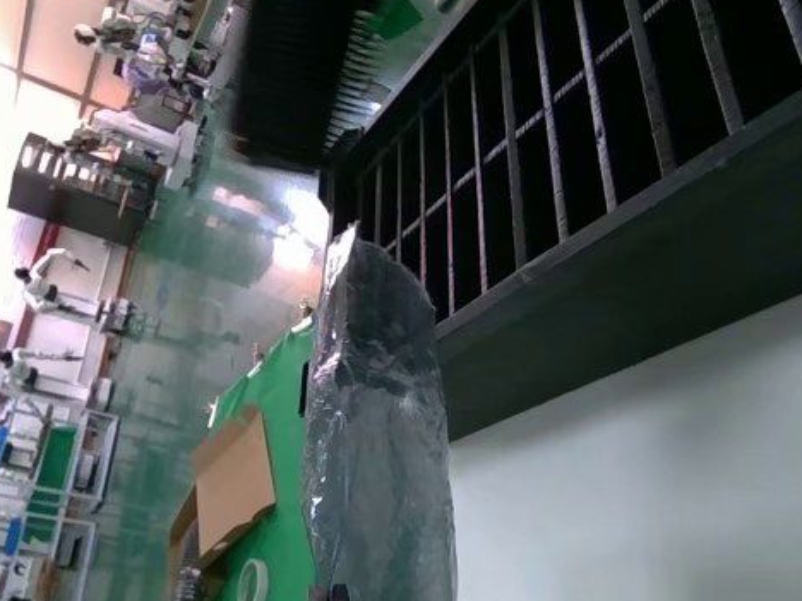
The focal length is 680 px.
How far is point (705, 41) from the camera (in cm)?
39.6
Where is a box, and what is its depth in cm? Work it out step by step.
Position in the image: (232, 493)
Opposite edges: (204, 576), (257, 408)
Apparent size = sqrt((257 - 204)^2 + (576 - 408)^2) = 176 px
Actual size ≈ 32.1 cm
Depth = focal length * actual size / apparent size = 680 * 32.1 / 176 = 124.0 cm
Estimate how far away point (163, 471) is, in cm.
470.7
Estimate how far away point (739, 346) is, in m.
0.448
